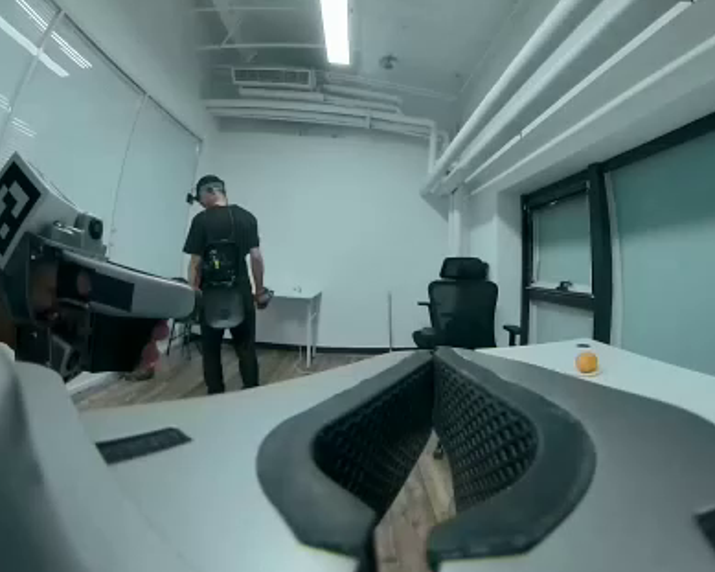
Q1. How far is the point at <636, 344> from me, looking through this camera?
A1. 1.10m

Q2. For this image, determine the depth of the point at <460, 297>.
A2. 1.97m

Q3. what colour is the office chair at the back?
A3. The office chair is black.

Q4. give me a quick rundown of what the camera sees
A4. It's a view past two dark textured gripper fingers into a white-walled room with a wood-look floor and pipes near the ceiling. A person stands with their back to the camera, and there's a black office chair near the windows on the right. A white table on the right has a small round orange item on it, and part of another robotic device shows at the left edge.

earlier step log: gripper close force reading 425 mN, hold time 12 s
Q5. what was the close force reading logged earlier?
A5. 425 mN

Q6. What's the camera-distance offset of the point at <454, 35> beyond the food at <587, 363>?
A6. 1.11m

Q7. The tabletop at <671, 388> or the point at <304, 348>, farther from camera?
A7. The point at <304, 348>

